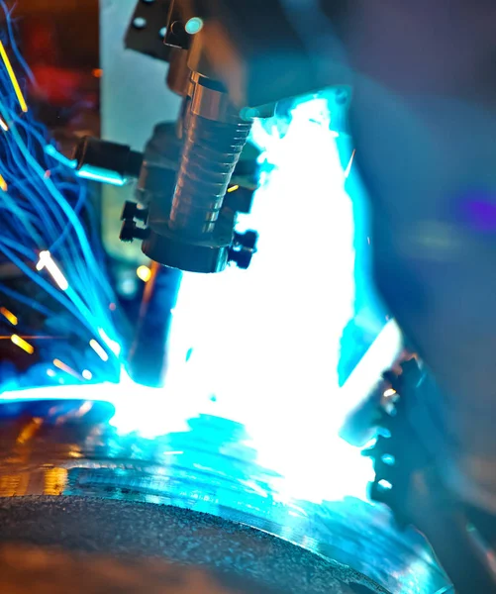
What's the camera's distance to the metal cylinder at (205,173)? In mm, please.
416 millimetres

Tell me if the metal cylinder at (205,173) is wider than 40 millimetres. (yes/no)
no

